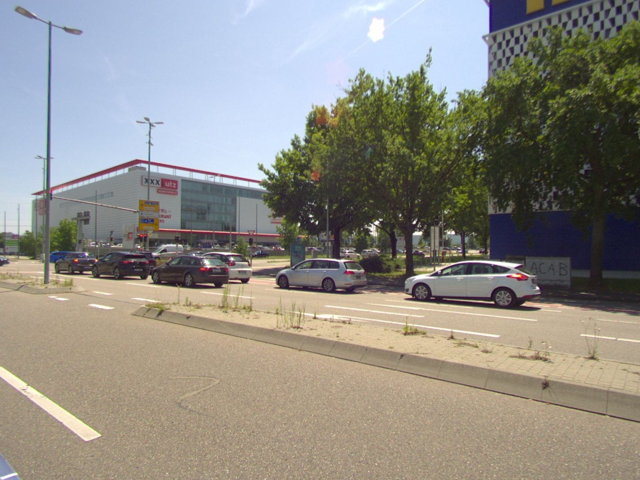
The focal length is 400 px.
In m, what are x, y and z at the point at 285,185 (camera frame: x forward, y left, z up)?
(35.23, 3.00, 4.64)

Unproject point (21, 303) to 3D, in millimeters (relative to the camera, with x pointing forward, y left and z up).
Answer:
(10780, 8306, -1725)

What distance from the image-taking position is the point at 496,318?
10240 mm

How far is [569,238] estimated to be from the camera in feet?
112

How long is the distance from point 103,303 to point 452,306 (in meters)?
10.4

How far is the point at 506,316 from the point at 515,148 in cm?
1309

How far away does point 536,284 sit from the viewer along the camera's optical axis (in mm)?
12880

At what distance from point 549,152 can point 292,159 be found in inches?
773

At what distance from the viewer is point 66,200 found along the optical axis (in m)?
32.3

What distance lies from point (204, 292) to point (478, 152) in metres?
19.5

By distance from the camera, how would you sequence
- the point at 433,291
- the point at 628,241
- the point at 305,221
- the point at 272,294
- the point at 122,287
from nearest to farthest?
the point at 433,291 → the point at 272,294 → the point at 122,287 → the point at 628,241 → the point at 305,221

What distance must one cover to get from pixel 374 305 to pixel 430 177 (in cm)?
1431

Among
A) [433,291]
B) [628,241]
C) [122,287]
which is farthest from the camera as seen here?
[628,241]

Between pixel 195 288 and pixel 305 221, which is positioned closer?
pixel 195 288

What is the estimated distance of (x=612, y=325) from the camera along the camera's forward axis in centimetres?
966

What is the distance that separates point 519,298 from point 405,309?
394 cm

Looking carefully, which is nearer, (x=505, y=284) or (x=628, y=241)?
(x=505, y=284)

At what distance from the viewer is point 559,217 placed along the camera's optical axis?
113 feet

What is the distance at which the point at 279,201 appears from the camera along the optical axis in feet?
122

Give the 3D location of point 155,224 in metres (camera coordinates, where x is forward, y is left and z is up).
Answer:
(38.11, 15.90, 1.41)

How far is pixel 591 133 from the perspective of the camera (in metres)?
17.5

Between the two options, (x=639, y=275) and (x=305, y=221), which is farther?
(x=305, y=221)

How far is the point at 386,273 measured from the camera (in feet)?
104
